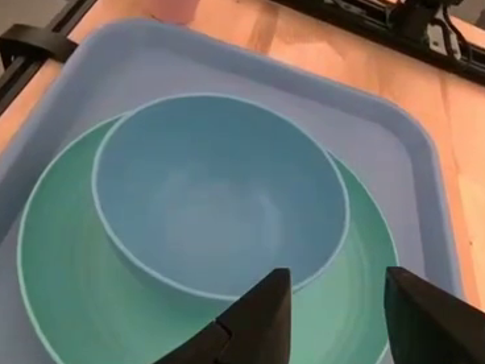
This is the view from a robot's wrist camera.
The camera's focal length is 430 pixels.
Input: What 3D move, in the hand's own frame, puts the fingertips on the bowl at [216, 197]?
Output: 68 millimeters to the left, 46 millimeters down and 203 millimeters forward.
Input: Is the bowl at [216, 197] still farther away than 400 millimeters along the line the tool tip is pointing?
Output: No.
